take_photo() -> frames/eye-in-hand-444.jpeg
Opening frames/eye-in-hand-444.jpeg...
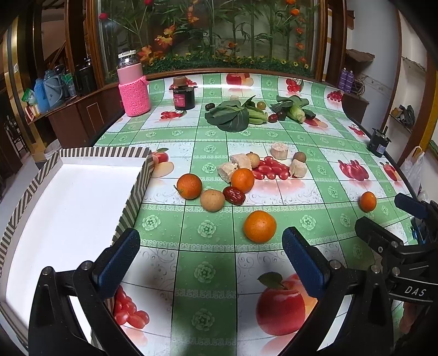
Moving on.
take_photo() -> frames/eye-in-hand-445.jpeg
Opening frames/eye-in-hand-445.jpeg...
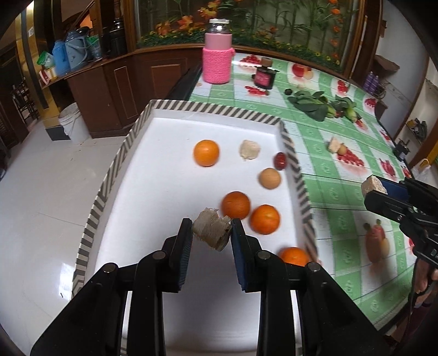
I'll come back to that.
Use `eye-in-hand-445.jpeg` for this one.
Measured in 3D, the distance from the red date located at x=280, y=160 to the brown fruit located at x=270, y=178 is two inches.
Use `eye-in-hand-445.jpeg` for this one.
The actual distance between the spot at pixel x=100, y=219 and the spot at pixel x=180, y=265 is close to five inches.
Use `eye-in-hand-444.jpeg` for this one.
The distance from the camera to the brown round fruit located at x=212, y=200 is seven inches.
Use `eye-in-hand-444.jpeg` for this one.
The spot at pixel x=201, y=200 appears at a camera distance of eight inches.
